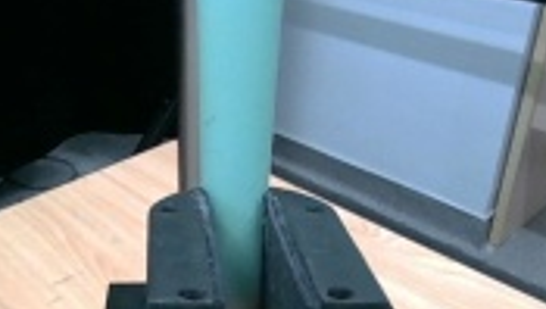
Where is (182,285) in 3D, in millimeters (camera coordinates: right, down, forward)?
(-10, 15, 76)

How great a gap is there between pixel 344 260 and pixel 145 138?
1852mm

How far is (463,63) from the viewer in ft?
5.272

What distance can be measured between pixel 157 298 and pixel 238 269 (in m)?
0.028

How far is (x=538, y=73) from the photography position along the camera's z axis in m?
1.527

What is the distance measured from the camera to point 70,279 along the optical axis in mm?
590

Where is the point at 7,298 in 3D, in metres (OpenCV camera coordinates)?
(-0.232, 0.125, 0.561)

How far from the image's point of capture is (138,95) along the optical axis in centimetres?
192.0

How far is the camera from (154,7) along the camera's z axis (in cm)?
184.6

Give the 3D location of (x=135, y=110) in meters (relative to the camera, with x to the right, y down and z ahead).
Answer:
(-0.397, -0.125, 1.926)

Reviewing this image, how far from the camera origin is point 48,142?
172.1 centimetres

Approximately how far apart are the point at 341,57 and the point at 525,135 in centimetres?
48.3

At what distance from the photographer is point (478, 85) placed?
5.260ft

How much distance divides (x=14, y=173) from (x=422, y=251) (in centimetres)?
129.1

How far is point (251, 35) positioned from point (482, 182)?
1.663 meters

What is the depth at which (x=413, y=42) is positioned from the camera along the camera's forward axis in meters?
1.670

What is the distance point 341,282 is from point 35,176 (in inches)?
71.15

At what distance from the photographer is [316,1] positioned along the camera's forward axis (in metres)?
1.797
